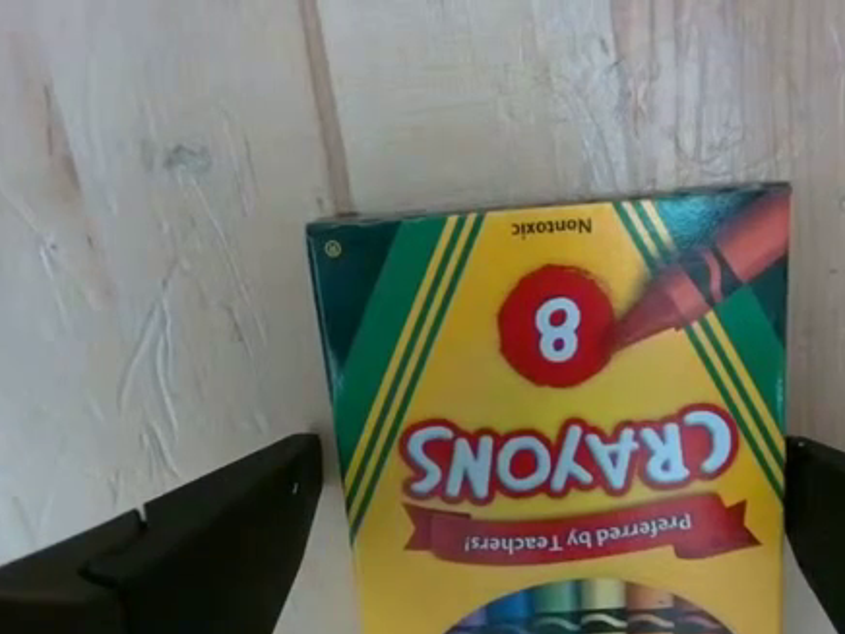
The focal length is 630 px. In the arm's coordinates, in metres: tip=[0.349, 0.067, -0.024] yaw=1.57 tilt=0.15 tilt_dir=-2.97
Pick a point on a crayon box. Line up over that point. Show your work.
Crayon box: at (555, 336)
Going straight down, the gripper lands at: (551, 459)
Gap right in the image ≈ -0.001 m
Gap up in the image ≈ 0.025 m
Image right, in the arm's axes = (cos(yaw), sin(yaw)) = (cos(1.57), sin(1.57)) = (0.001, 1.000)
Image up, in the arm's axes = (-sin(yaw), cos(yaw)) = (-1.000, 0.001)
Move = gap right · image right + gap up · image up = -0.001 · (0.001, 1.000) + 0.025 · (-1.000, 0.001) = (-0.025, -0.001) m
New position = tip + move = (0.349, 0.067) + (-0.025, -0.001) = (0.324, 0.066) m
Length of the move = √((-0.025)² + (-0.001)²) = 0.025 m
Lined up before moving (within 0.02 m)? 0.025 ≥ 0.02, so no
